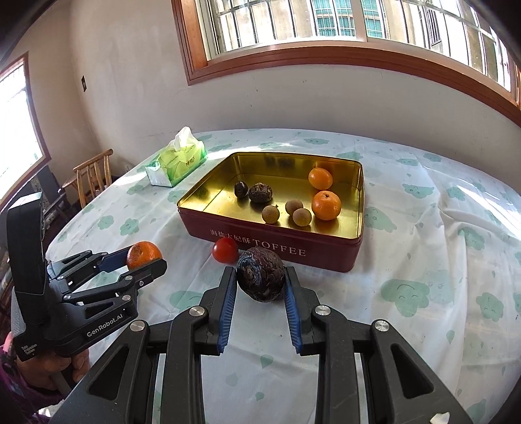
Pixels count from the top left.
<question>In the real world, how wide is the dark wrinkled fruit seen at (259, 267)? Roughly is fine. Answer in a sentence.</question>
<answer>The dark wrinkled fruit seen at (259, 267) has a width of 3 centimetres.</answer>
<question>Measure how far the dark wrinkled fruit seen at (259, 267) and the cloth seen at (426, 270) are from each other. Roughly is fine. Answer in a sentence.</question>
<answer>A straight line from the dark wrinkled fruit seen at (259, 267) to the cloth seen at (426, 270) would be 21 centimetres long.</answer>
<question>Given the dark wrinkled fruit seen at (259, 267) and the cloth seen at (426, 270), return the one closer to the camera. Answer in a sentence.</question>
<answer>Looking at the dark wrinkled fruit seen at (259, 267) and the cloth seen at (426, 270), the camera sits closer to the dark wrinkled fruit.</answer>
